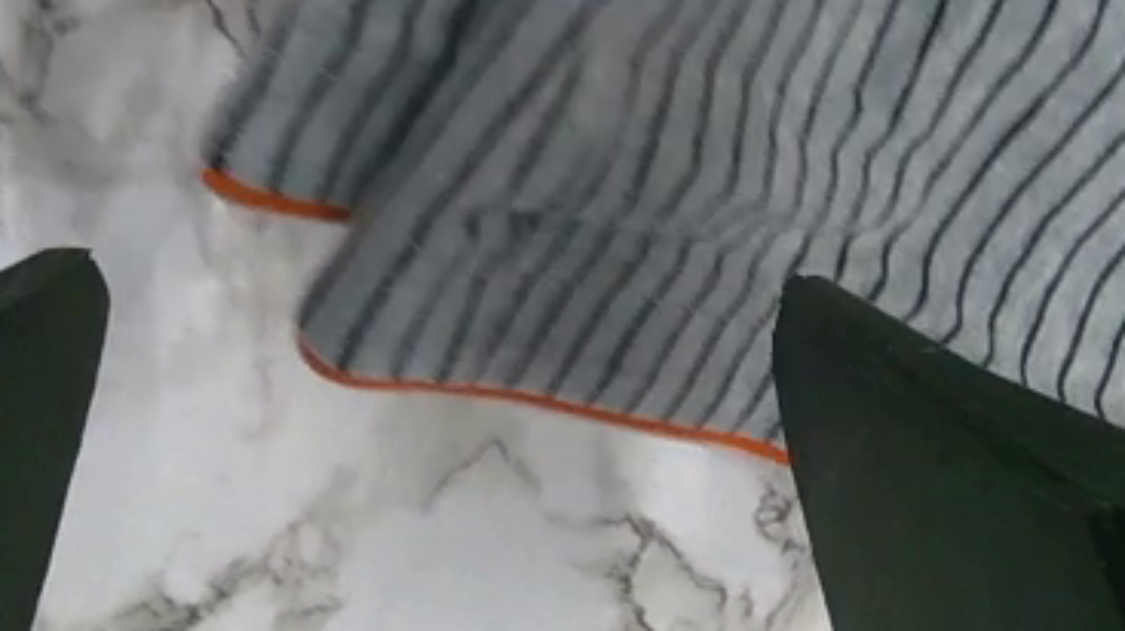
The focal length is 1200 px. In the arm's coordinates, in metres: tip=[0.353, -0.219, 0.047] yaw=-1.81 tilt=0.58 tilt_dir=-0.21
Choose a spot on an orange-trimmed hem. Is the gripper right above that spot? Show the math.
Orange-trimmed hem: at (338, 375)
Where the gripper would land: (426, 226)
Offset right in the image ≈ -0.013 m
Offset up in the image ≈ -0.025 m
Image right, in the arm's axes = (cos(yaw), sin(yaw)) = (cos(-1.81), sin(-1.81)) = (-0.237, -0.972)
Image up, in the arm's axes = (-sin(yaw), cos(yaw)) = (0.972, -0.237)
Move = offset right × image right + offset up × image up = -0.013 × (-0.237, -0.972) + (-0.025) × (0.972, -0.237) = (-0.021, 0.019) m
Goal = tip + move = (0.353, -0.219) + (-0.021, 0.019) = (0.332, -0.200) m
Distance to move = √((-0.021)² + 0.019²) = 0.028 m
Lined up (within 0.02 m)? 0.028 ≥ 0.02, so no
